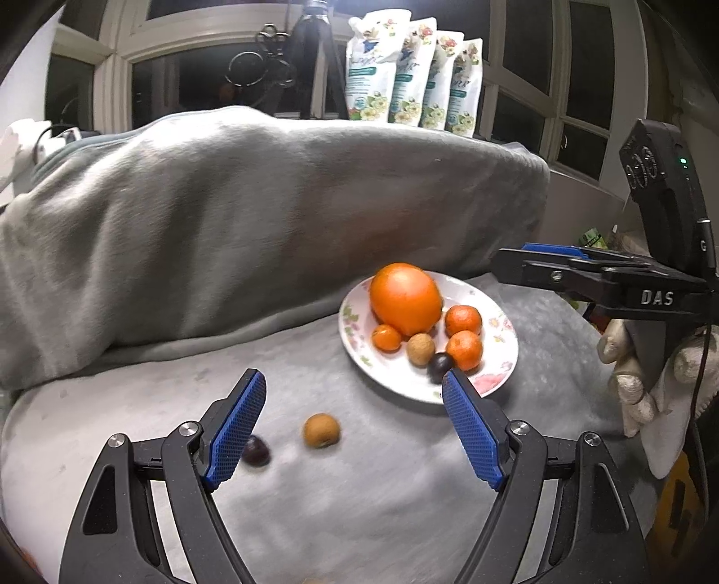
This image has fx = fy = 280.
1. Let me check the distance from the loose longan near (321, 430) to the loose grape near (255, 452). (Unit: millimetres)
Roughly 50 millimeters in a straight line.
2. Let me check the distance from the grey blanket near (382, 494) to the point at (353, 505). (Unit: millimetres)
Roughly 21 millimeters in a straight line.
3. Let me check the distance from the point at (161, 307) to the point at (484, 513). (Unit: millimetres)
Roughly 320 millimeters in a straight line.
